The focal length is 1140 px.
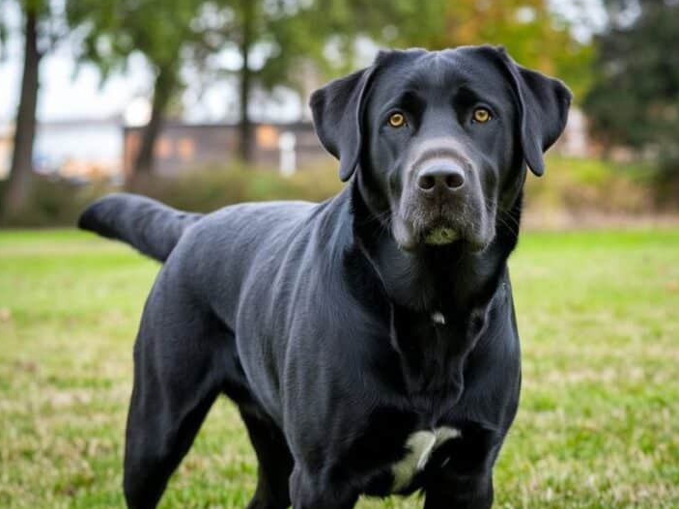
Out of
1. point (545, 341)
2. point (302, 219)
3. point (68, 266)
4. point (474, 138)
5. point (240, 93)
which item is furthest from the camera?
point (240, 93)

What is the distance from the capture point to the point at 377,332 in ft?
10.8

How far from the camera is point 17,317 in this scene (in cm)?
1225

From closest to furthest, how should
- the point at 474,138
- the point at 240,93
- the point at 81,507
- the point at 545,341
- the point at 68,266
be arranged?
the point at 474,138 < the point at 81,507 < the point at 545,341 < the point at 68,266 < the point at 240,93

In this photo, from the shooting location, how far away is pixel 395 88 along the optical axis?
337 cm

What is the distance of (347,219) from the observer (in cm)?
345

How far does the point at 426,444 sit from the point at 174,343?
1.22 m

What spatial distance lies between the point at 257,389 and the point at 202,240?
0.75 meters

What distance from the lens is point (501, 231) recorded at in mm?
3436

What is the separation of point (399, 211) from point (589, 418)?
3449 millimetres

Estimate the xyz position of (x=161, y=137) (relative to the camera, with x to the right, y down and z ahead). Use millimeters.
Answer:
(-7027, -4625, 45369)

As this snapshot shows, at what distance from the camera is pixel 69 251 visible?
74.5 ft

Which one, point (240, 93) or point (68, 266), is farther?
point (240, 93)

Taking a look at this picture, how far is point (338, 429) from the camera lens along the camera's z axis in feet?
10.6

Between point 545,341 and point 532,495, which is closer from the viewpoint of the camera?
point 532,495

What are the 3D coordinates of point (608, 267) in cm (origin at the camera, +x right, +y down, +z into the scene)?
(372, 17, 1561)

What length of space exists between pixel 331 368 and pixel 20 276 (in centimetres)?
1468

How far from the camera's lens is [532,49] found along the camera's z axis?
36.6 meters

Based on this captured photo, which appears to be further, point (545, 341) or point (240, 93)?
point (240, 93)

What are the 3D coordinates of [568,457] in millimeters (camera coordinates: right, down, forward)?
(1087, 964, 5379)

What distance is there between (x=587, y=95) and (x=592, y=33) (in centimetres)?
252

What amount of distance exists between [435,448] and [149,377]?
4.37ft

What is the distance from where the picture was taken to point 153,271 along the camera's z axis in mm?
17391
